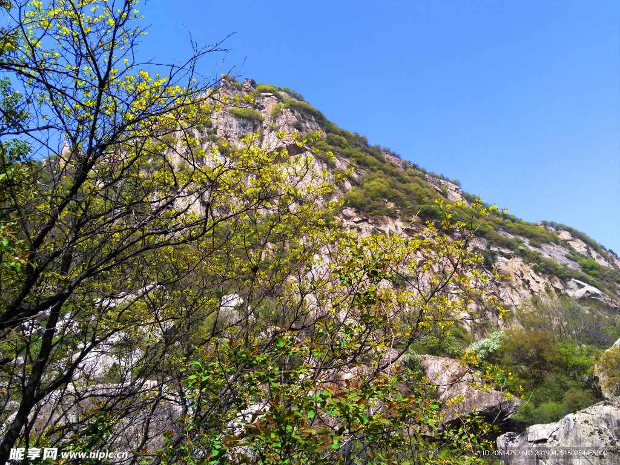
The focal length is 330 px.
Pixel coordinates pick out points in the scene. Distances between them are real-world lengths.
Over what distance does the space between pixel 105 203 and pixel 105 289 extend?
1089 millimetres

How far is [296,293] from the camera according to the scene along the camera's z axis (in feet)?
17.1

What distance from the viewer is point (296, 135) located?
4.78 meters

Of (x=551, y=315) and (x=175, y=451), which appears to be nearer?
(x=175, y=451)

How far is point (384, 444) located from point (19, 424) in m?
3.08

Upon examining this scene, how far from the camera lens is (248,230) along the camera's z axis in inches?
198

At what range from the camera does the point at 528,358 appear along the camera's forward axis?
69.0 feet

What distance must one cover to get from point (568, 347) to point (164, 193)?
85.7 ft

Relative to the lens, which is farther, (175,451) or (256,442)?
(175,451)

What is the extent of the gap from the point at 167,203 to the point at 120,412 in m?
2.28

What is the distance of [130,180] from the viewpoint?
15.2ft

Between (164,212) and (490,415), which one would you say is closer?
(164,212)

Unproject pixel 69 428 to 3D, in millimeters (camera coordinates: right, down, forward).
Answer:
(-2365, 1929, 3246)

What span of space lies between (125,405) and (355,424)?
9.85ft

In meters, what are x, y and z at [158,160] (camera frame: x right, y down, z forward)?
(-1.94, -0.92, 4.23)

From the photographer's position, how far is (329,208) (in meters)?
5.26

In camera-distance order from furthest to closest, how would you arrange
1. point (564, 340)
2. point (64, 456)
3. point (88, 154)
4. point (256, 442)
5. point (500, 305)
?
1. point (564, 340)
2. point (500, 305)
3. point (64, 456)
4. point (88, 154)
5. point (256, 442)

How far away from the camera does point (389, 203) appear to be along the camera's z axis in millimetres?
39531

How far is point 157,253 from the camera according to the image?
15.6 feet

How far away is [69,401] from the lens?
24.0 feet

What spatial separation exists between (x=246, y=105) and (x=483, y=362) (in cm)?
471

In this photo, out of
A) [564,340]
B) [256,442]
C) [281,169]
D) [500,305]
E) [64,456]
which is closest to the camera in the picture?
[256,442]

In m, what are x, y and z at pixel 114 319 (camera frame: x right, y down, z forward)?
(-2.59, 1.15, 4.36)
